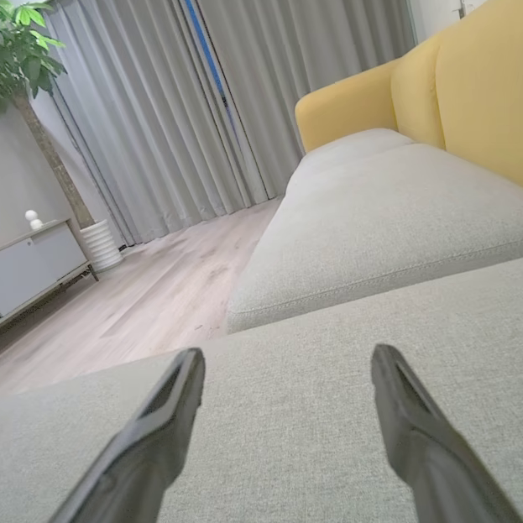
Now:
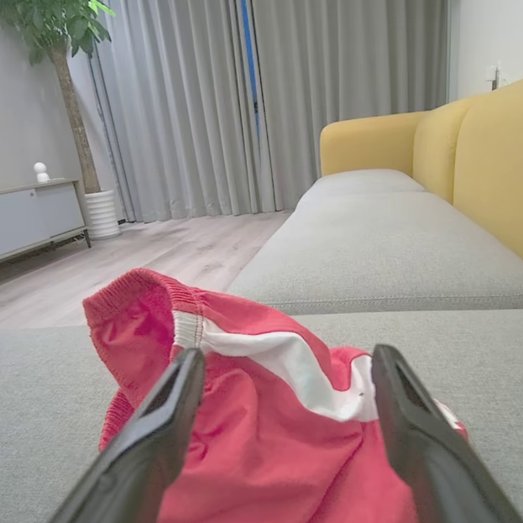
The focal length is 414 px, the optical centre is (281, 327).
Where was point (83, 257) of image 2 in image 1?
[93, 291]
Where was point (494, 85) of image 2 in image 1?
[461, 13]
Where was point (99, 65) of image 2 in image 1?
[62, 99]
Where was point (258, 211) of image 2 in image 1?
[251, 204]
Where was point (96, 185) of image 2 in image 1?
[89, 218]
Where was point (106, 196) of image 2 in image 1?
[101, 227]
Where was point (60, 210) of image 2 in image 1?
[59, 251]
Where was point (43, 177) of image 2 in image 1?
[36, 224]
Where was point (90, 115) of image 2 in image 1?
[66, 151]
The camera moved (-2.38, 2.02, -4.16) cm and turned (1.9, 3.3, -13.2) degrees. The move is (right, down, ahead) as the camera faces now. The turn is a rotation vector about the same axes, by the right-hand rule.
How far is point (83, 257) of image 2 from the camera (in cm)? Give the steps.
Same point in image 1: (93, 291)
Lens distortion: small
With the camera's turn undone = (93, 291) rotated by (-1.9, -3.3, 13.2) degrees = (77, 258)
Disparity in x = 77 - 83 = -6 px, too small to triangulate
Depth ≈ 278.8 cm
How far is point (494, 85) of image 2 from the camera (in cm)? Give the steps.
Same point in image 1: (461, 13)
Lens distortion: too large to triangulate
Depth ≈ 199.8 cm
